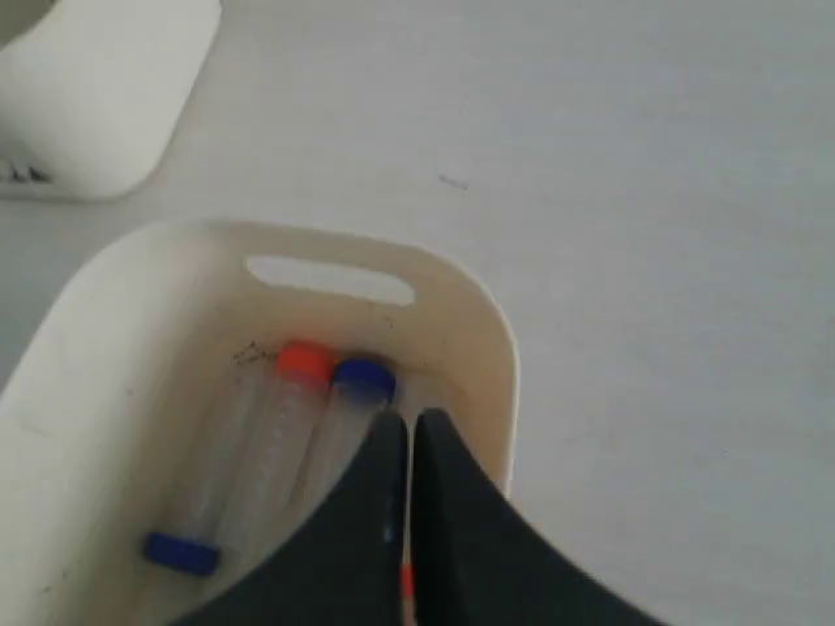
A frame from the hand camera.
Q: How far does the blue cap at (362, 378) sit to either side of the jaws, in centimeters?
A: left: 2.6 cm
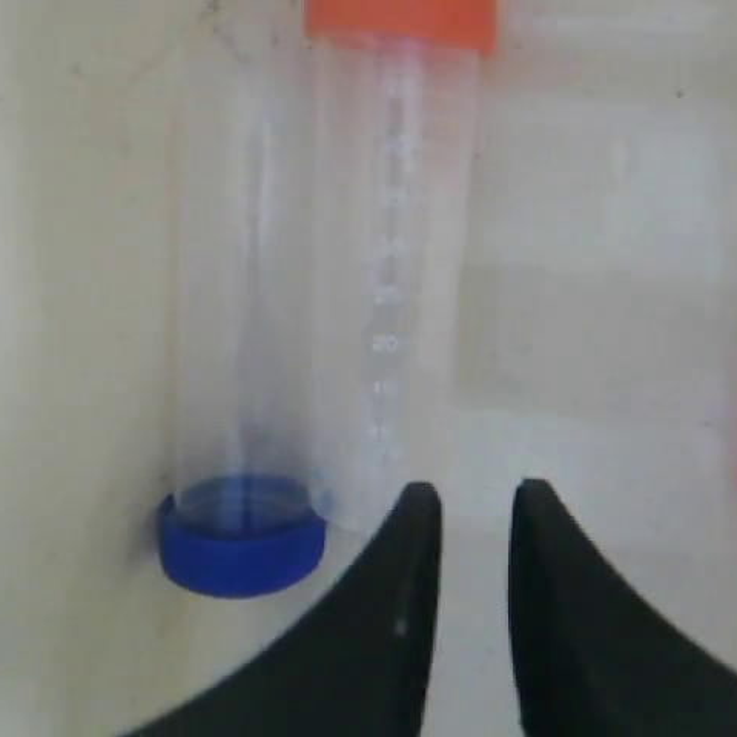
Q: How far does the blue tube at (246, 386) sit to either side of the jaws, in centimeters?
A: left: 5.3 cm
